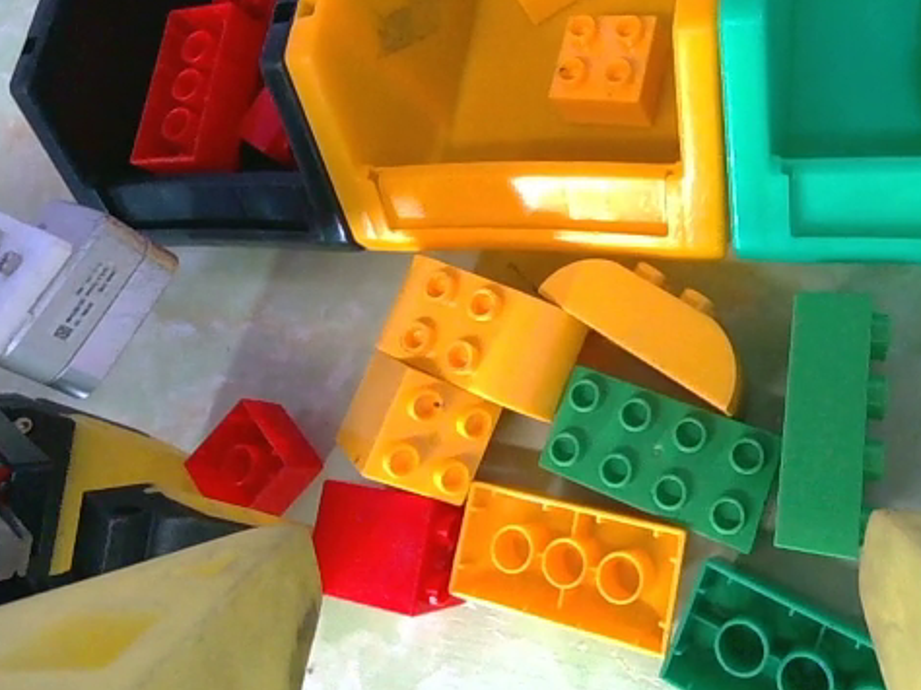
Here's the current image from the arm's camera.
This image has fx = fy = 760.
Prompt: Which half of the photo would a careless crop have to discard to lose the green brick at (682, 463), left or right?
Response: right

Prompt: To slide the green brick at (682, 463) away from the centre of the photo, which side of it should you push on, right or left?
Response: left

